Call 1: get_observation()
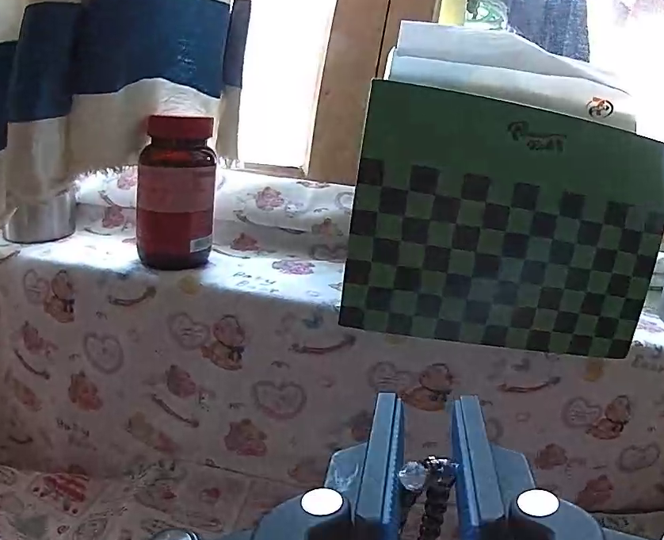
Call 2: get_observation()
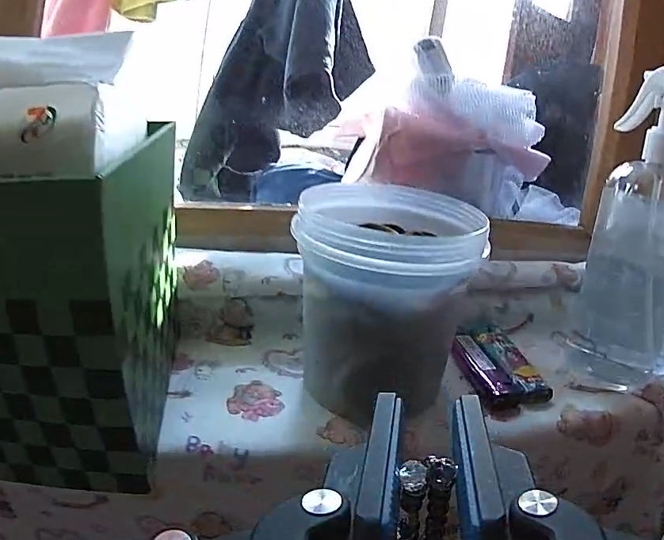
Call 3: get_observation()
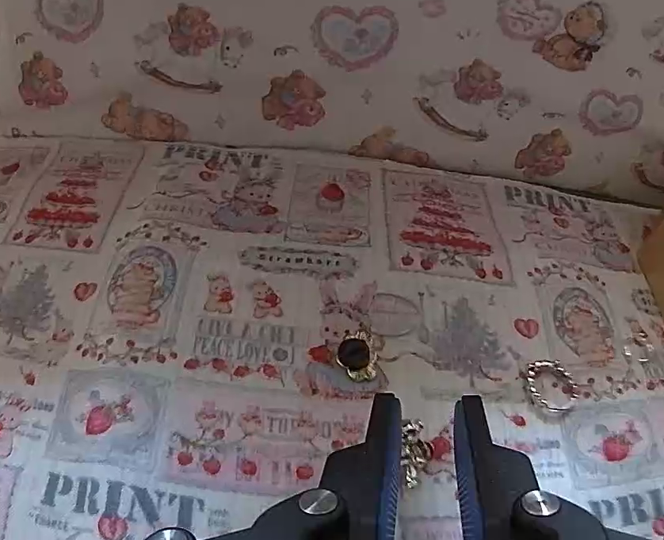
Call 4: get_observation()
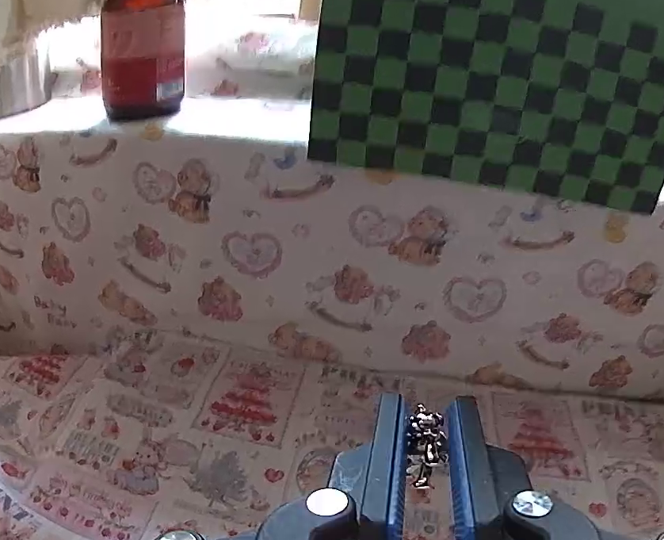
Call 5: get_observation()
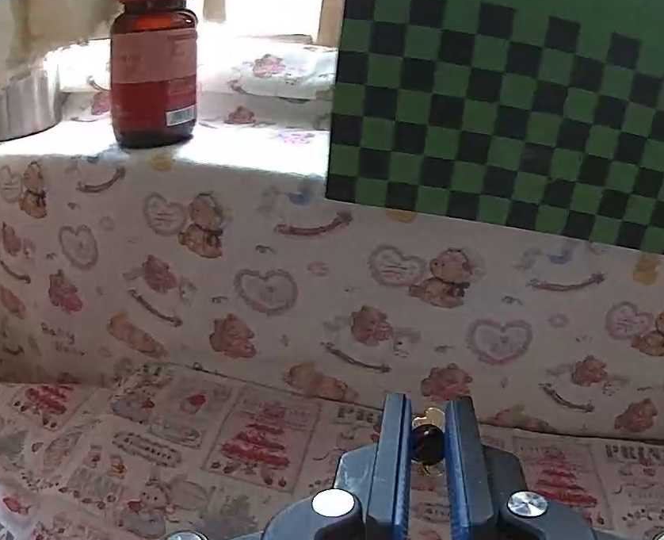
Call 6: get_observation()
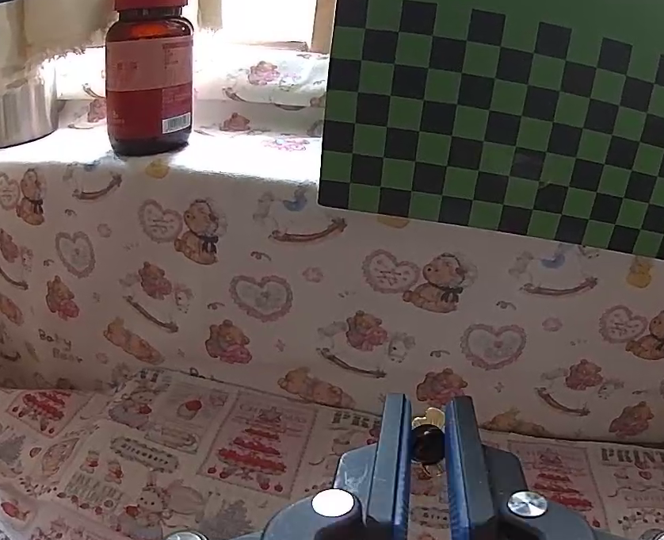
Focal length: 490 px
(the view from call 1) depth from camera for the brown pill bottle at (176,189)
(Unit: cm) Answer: 30.8
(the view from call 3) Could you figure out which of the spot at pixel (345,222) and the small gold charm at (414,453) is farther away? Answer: spot at pixel (345,222)
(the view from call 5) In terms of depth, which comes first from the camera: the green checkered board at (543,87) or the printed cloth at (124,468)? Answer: green checkered board
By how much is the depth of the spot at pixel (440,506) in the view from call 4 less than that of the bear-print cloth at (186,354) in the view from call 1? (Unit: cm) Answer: 9.5
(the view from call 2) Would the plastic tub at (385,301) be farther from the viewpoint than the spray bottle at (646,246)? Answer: no
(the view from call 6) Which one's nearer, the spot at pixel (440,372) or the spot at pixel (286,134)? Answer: spot at pixel (440,372)
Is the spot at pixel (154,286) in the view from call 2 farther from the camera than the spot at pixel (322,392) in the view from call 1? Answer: no
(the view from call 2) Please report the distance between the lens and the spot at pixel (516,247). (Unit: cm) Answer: 36.1
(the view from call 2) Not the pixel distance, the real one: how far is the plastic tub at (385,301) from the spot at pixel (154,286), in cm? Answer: 10.8
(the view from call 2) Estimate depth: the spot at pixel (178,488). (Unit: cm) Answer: 21.2
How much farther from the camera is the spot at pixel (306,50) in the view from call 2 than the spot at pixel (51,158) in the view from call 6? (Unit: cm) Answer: 23.6
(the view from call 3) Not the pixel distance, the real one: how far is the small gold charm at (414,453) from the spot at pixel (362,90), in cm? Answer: 15.8
